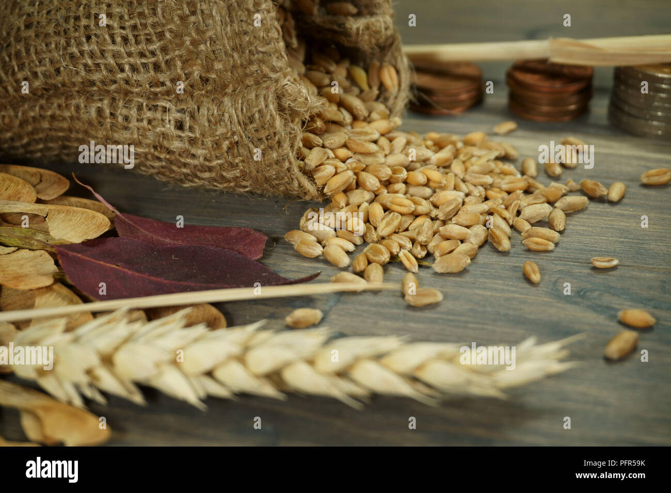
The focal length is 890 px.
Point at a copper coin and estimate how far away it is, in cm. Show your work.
Location: (549, 78)
Endpoints: (507, 73), (590, 83)
Span in pixels = √((590 - 507)² + (83 - 73)²) = 84 px
True span ≈ 2.0 cm
Depth = focal length × true span / span in pixels = 890 × 2.0 / 84 = 21.2 cm
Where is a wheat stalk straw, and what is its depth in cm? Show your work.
Location: (265, 361)
Endpoints: (15, 365), (571, 365)
Span in pixels = 571 - 15 = 556 px
True span ≈ 8.8 cm
Depth = focal length × true span / span in pixels = 890 × 8.8 / 556 = 14.1 cm
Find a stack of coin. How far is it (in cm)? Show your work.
Location: (549, 90)
Endpoints: (508, 87), (591, 92)
Span in pixels = √((591 - 508)² + (92 - 87)²) = 83 px
True span ≈ 2.0 cm
Depth = focal length × true span / span in pixels = 890 × 2.0 / 83 = 21.4 cm
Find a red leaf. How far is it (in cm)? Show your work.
Location: (159, 268)
Endpoints: (60, 264), (318, 273)
Span in pixels = √((318 - 60)² + (273 - 264)²) = 258 px
True span ≈ 4.7 cm
Depth = focal length × true span / span in pixels = 890 × 4.7 / 258 = 16.2 cm
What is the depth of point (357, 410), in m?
0.14
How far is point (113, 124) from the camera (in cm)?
18.2
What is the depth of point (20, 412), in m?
0.14
